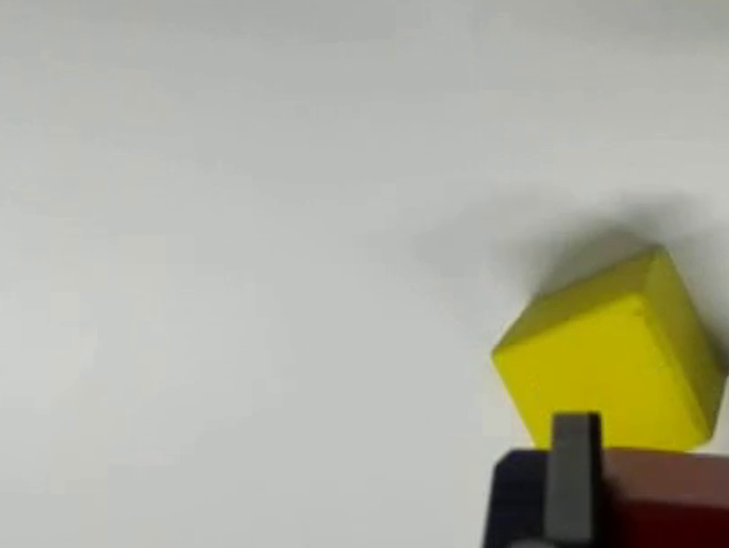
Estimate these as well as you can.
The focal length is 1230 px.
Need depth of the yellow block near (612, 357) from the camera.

33.9 cm.

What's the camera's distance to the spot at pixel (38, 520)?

49.2 cm.

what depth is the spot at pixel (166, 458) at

46.4 cm.

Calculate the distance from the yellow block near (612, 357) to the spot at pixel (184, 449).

18.5 cm.

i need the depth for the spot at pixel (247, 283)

43.2 cm.

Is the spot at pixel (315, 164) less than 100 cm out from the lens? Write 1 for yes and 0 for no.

1

